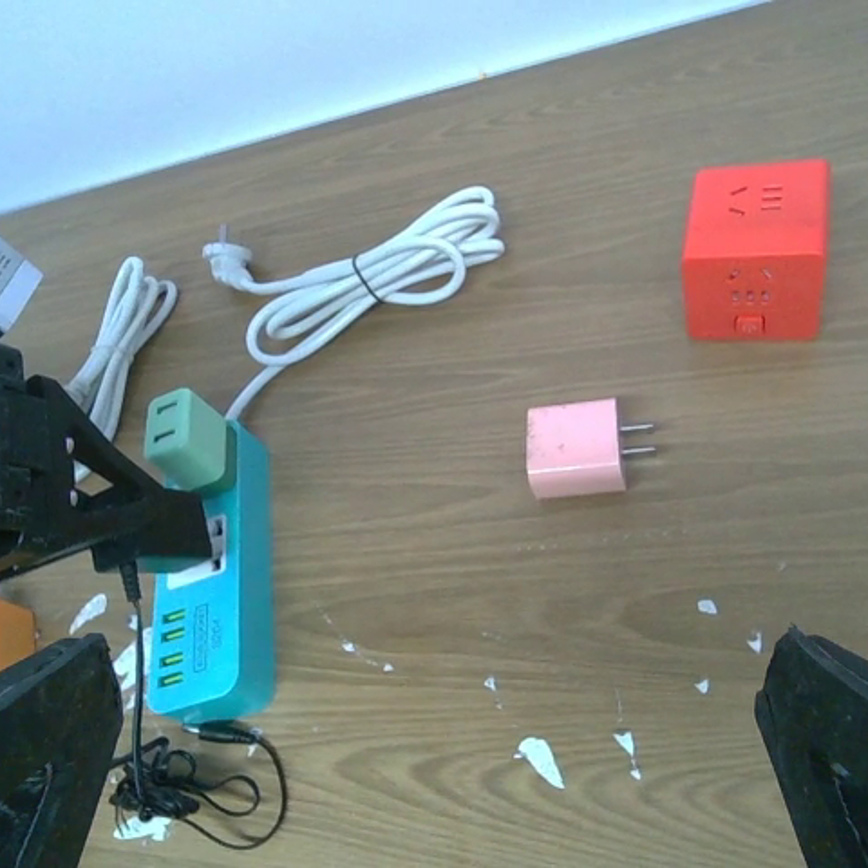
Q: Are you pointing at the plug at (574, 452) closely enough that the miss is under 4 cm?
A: no
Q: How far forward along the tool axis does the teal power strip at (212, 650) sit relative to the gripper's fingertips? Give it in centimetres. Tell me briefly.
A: Around 17.6 cm forward.
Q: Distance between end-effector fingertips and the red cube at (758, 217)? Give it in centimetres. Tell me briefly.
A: Roughly 28.9 cm.
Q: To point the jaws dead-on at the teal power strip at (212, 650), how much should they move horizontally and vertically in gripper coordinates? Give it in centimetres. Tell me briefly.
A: You'd move 10.4 cm to the left and 15.9 cm down.
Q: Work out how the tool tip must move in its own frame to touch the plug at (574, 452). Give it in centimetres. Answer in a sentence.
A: It's 6.0 cm to the right, 7.5 cm down and 21.1 cm forward.
